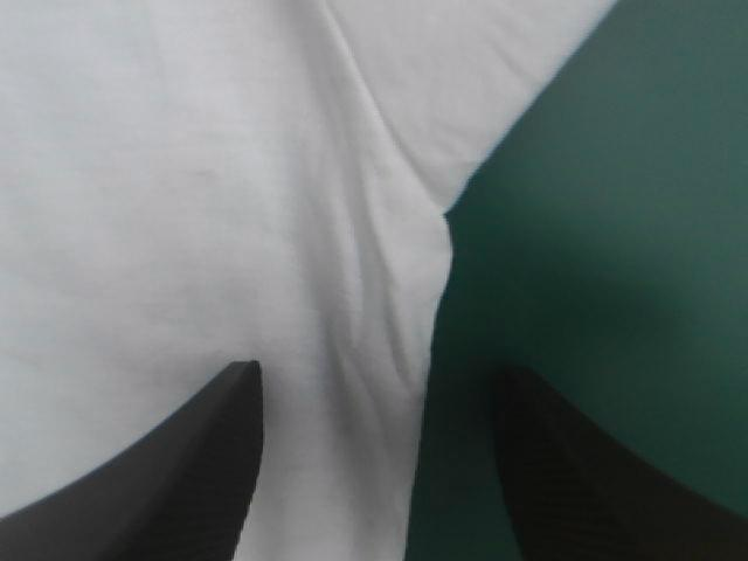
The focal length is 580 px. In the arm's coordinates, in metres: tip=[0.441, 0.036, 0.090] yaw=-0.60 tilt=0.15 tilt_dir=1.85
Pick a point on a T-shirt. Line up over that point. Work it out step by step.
T-shirt: pixel (177, 175)
Going straight down, the gripper lands at: (382, 387)
Offset right in the image ~ -0.044 m
Offset up in the image ~ 0.046 m
Image right, in the arm's axes = (cos(yaw), sin(yaw)) = (cos(-0.60), sin(-0.60)) = (0.825, -0.565)
Image up, in the arm's axes = (-sin(yaw), cos(yaw)) = (0.565, 0.825)
Move = offset right * image right + offset up * image up = -0.044 * (0.825, -0.565) + 0.046 * (0.565, 0.825) = (-0.010, 0.063) m
New position = tip + move = (0.441, 0.036) + (-0.010, 0.063) = (0.431, 0.099) m
Distance to move = sqrt((-0.010)**2 + 0.063**2) = 0.064 m
Lined up to begin with (within 0.02 m)? 0.064 >= 0.02, so no
